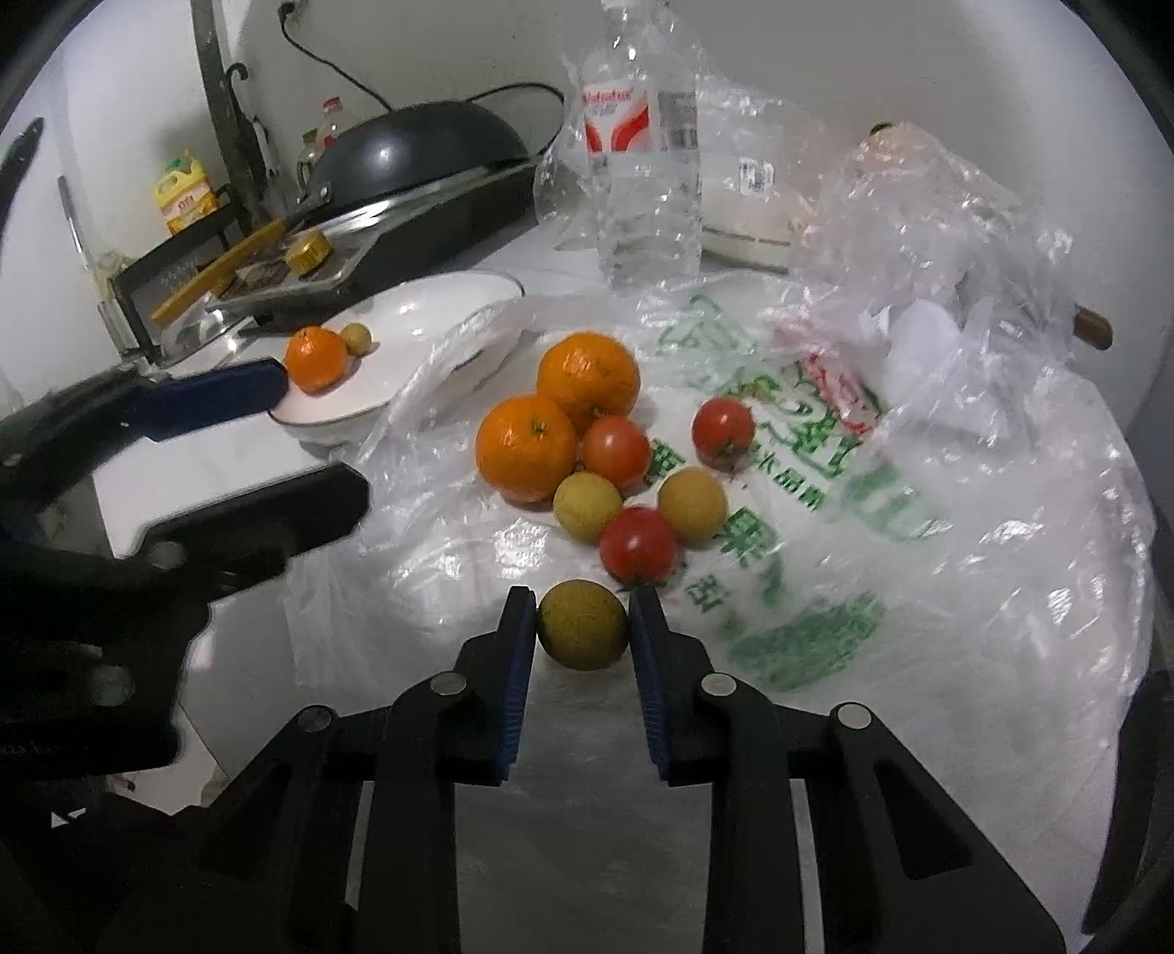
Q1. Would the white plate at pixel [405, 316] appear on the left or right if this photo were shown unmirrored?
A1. Left.

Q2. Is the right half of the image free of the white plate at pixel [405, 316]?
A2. Yes.

